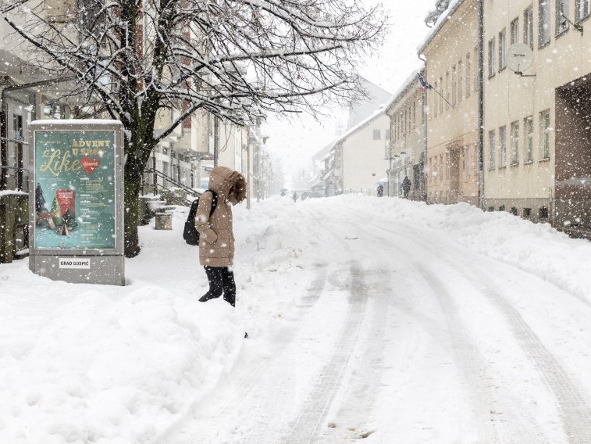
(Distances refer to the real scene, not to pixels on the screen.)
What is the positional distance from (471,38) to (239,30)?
1914 centimetres

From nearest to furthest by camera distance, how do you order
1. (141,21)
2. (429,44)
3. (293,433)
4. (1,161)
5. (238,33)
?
(293,433)
(238,33)
(1,161)
(141,21)
(429,44)

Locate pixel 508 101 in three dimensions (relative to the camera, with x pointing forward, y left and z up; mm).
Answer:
(23764, -7282, 4121)

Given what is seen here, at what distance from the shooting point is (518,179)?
2255 centimetres

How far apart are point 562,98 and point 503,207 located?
595 centimetres

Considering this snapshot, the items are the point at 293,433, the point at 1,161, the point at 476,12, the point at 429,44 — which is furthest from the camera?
the point at 429,44

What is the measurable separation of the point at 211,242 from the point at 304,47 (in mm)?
7345

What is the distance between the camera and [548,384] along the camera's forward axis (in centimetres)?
547

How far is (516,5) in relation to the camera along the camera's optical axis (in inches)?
911

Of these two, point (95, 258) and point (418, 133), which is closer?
point (95, 258)

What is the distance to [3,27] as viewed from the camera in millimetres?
14610

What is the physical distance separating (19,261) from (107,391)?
10364 millimetres

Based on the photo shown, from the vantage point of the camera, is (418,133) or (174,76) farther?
(418,133)

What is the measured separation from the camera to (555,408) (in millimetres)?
4906

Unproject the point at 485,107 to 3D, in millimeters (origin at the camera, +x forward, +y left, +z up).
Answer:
(27015, -7400, 4443)

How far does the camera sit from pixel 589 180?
1717cm

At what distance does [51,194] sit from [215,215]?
12.8 feet

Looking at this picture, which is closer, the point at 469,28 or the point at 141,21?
the point at 141,21

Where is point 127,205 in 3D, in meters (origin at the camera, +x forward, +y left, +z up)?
(13.56, 3.28, 0.33)

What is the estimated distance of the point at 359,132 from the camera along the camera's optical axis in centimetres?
7873

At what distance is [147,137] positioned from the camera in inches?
555

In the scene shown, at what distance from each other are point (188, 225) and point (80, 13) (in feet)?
32.2

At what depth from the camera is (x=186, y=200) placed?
25991 millimetres
